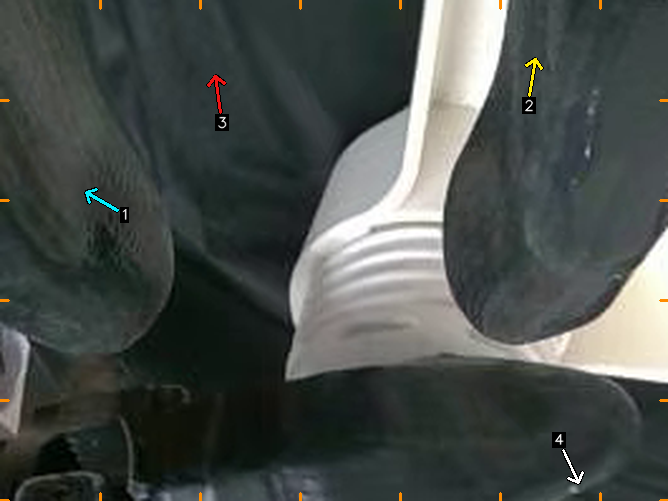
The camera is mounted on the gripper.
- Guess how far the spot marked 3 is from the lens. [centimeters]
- 22 cm.
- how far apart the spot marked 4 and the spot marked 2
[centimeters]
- 8 cm.
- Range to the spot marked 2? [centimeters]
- 7 cm.
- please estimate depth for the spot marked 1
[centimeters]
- 8 cm.
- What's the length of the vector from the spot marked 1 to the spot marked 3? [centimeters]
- 14 cm.
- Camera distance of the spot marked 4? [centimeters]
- 14 cm.
